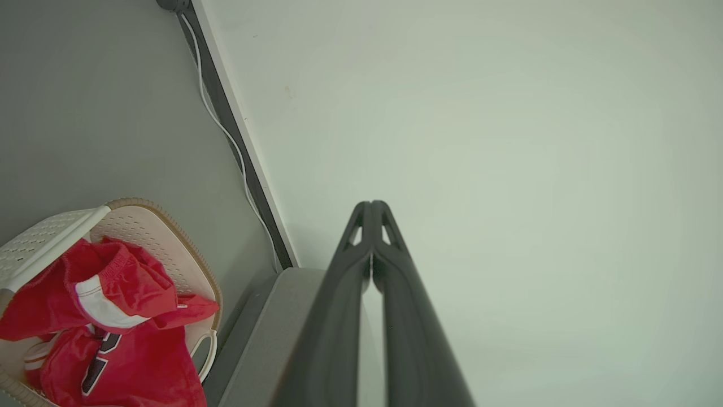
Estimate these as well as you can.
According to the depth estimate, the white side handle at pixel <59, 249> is 8.4 inches from the camera.
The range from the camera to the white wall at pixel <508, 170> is 24.3 inches.
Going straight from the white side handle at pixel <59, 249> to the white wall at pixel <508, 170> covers 28.2 inches.
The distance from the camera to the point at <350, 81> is 21.9 inches.
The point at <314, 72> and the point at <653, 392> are 56.7 inches apart.
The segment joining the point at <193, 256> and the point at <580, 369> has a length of 54.6 inches.
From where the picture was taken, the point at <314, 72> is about 21.8 inches away.
